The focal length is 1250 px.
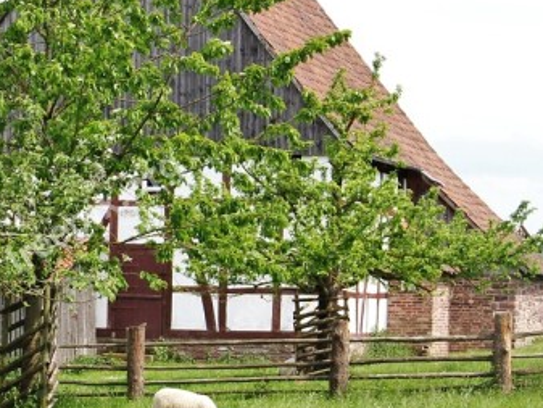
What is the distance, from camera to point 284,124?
21193 mm

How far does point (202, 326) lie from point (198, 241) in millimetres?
7859

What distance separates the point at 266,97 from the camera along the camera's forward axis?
2016 centimetres

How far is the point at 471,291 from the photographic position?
30630 millimetres

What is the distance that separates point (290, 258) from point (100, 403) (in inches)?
172

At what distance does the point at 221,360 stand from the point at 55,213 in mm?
10789

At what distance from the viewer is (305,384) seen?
21.5 meters

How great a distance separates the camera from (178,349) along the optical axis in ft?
87.4

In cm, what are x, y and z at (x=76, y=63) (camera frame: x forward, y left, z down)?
(1747, 273, -197)

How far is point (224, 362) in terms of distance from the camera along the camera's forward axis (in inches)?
1018

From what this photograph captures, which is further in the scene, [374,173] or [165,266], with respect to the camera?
[165,266]

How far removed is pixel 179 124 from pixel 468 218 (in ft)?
41.8

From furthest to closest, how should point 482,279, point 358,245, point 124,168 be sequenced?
point 482,279, point 358,245, point 124,168

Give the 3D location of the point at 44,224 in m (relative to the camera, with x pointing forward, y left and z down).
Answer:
(15.84, 2.90, 0.26)

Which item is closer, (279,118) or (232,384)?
(232,384)

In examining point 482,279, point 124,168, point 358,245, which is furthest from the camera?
point 482,279

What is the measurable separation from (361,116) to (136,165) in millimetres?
6726

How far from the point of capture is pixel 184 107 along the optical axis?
2613 centimetres

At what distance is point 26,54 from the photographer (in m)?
17.4

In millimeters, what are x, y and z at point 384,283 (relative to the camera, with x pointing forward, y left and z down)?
(29266, -2589, 1832)

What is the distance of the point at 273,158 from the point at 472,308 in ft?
40.8

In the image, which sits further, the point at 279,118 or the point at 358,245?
the point at 279,118

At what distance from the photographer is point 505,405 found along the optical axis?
1851 cm
